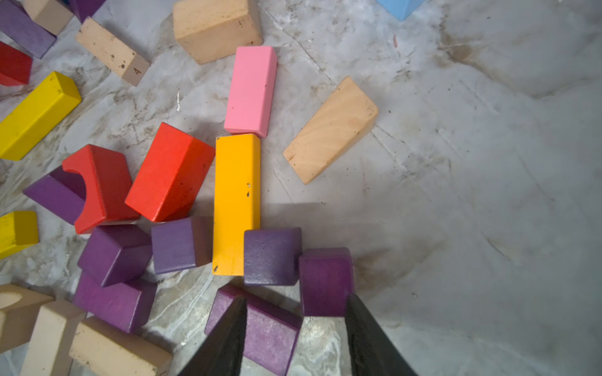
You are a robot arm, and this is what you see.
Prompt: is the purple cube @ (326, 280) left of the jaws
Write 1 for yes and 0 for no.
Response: 0

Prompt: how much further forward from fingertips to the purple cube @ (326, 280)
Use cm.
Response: 1.8 cm

